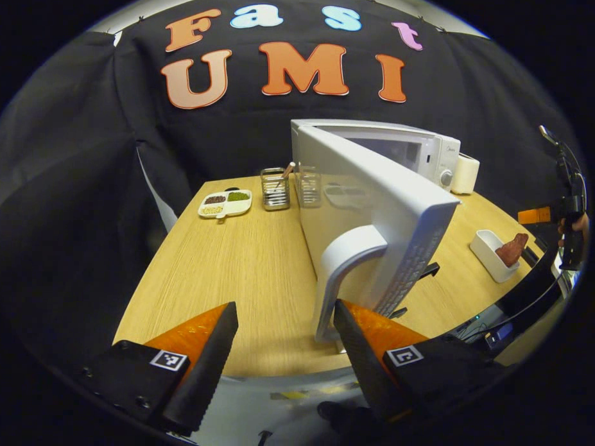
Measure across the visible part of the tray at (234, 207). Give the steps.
Physical size ~ 17.1 cm
Opposite edges: (198, 208), (252, 200)
Size in pixels = sqrt((252 - 198)**2 + (208 - 200)**2) = 55 px
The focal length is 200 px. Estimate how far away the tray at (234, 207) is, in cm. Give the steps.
Distance = focal length * physical size / size in pixels = 200 * 17.1 / 55 = 62.2 cm
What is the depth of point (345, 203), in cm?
17.0
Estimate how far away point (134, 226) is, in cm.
76.8
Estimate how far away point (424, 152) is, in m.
0.39
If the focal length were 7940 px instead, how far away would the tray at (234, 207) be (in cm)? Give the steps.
Distance = focal length * physical size / size in pixels = 7940 * 17.1 / 55 = 2468.6 cm
